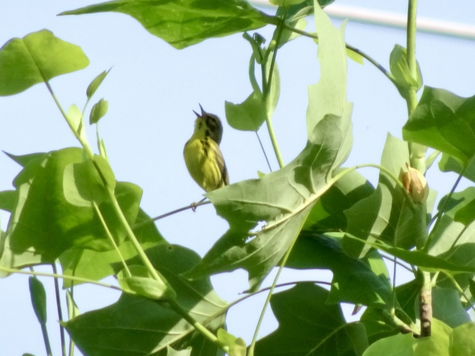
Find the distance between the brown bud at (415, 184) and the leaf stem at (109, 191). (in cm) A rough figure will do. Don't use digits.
Twenty-five centimetres
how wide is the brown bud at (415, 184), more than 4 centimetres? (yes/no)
No
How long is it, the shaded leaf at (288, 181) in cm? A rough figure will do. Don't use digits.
Nineteen centimetres
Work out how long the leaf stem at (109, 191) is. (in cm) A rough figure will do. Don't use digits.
Sixteen centimetres
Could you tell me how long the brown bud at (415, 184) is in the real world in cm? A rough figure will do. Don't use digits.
Three centimetres
